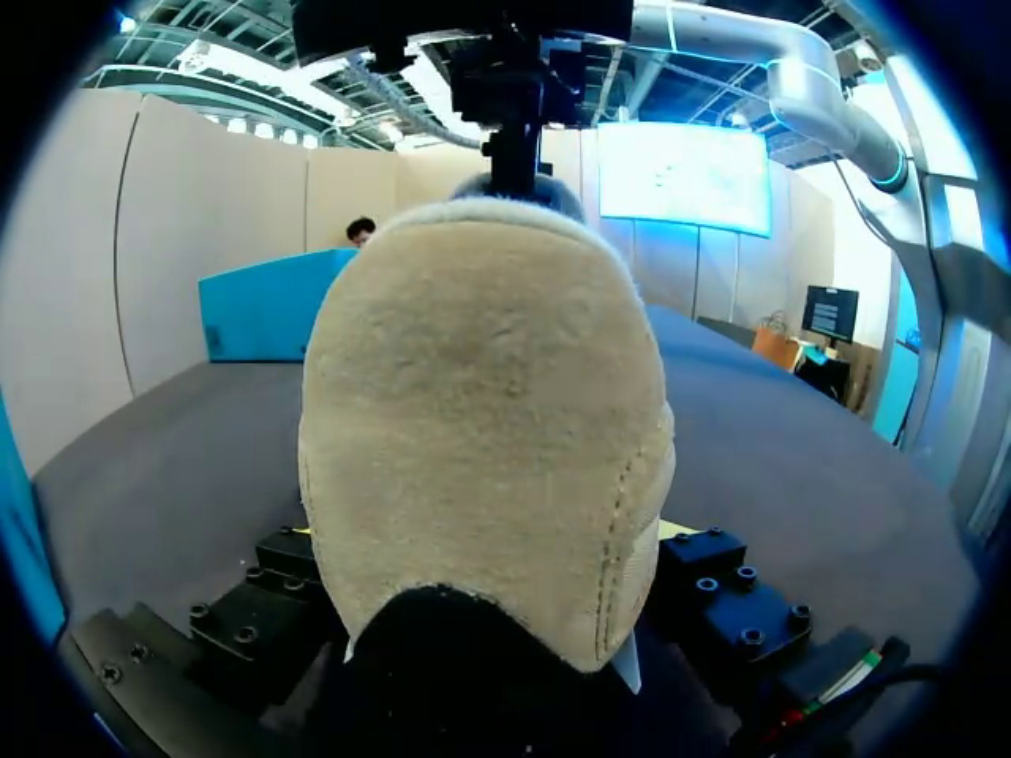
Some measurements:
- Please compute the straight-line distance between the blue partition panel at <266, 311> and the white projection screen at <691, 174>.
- around 2041mm
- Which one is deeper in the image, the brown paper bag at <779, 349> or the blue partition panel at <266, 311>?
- the brown paper bag
